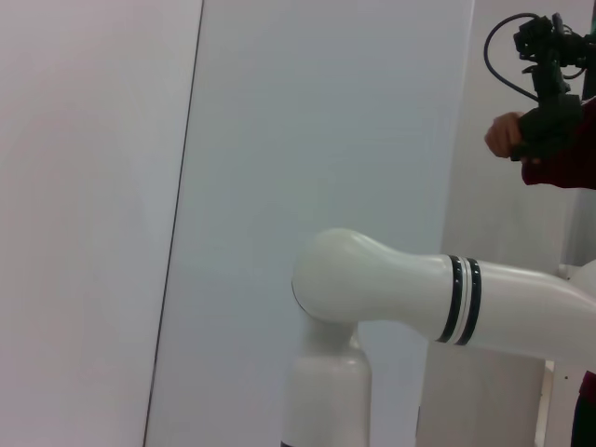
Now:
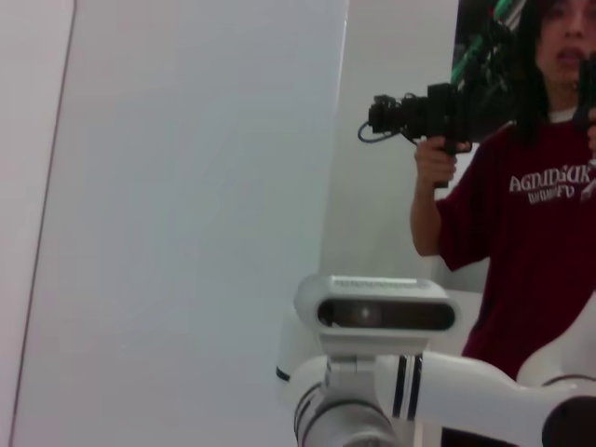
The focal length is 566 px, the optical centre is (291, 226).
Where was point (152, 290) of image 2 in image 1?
[276, 253]
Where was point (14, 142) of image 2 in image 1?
[155, 113]
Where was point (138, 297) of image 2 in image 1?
[264, 260]
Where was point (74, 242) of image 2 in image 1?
[206, 207]
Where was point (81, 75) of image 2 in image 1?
[212, 49]
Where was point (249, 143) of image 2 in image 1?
[372, 110]
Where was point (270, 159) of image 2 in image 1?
[393, 125]
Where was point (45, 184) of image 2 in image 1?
[181, 153]
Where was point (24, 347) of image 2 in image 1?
[164, 302]
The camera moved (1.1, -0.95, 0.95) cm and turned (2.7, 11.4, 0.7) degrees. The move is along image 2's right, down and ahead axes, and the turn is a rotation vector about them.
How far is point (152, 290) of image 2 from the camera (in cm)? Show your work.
In image 1: (276, 253)
Lens distortion: small
Without the rotation = (276, 253) rotated by (-2.7, -11.4, -0.7) degrees = (161, 282)
Disparity in x = 161 - 152 = 9 px, too small to triangulate
Depth by eye ~ 80.9 cm
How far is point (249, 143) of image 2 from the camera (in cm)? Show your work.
In image 1: (372, 110)
Lens distortion: small
Without the rotation = (372, 110) rotated by (-2.7, -11.4, -0.7) degrees = (257, 138)
Disparity in x = 257 - 249 = 8 px, too small to triangulate
Depth by eye ~ 83.4 cm
